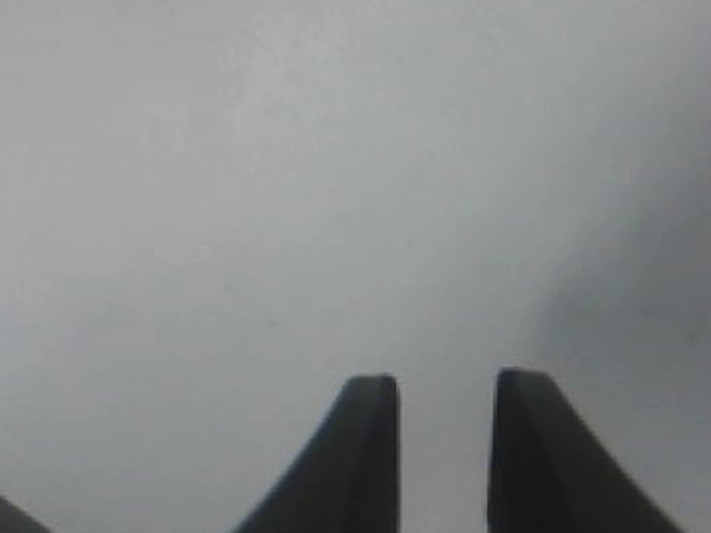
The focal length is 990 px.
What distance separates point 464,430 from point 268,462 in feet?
0.14

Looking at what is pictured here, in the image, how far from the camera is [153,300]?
0.22 m

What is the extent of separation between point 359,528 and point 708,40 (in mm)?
128

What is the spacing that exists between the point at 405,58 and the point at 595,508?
4.81 inches

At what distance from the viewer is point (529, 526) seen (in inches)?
3.61

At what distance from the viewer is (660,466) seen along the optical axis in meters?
0.20

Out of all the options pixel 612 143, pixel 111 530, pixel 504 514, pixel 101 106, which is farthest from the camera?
pixel 111 530

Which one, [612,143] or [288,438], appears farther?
[288,438]

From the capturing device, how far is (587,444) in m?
0.10

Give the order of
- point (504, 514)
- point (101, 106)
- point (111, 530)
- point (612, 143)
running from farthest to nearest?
1. point (111, 530)
2. point (101, 106)
3. point (612, 143)
4. point (504, 514)

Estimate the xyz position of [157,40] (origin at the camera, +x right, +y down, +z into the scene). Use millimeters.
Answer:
(-40, -46, 204)

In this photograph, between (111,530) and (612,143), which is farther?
(111,530)

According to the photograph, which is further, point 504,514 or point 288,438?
point 288,438

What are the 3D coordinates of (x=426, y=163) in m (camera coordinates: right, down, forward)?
(0.014, -0.020, 0.194)

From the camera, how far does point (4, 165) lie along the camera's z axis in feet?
0.72

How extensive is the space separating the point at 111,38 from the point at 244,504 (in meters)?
0.10

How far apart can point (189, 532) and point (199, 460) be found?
0.02 meters

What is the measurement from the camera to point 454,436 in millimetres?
206

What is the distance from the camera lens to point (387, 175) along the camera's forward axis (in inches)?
7.74

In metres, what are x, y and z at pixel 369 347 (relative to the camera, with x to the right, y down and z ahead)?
(0.003, 0.017, 0.206)

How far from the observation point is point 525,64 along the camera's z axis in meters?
0.18

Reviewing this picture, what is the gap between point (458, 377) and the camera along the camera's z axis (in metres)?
0.20

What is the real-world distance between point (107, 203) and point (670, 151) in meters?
0.12
